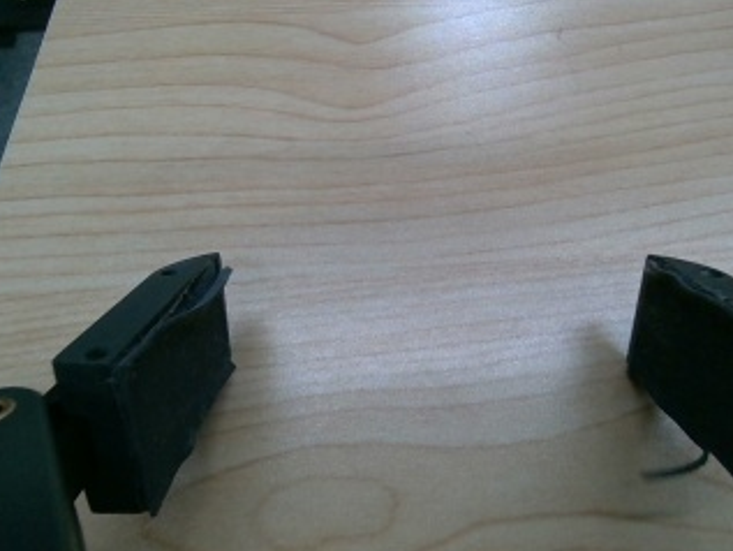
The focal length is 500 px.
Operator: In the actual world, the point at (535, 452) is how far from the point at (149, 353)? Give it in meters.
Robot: 0.070
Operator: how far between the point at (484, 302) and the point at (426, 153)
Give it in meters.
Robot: 0.042
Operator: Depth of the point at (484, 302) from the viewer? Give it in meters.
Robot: 0.108
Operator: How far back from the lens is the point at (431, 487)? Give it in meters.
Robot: 0.092
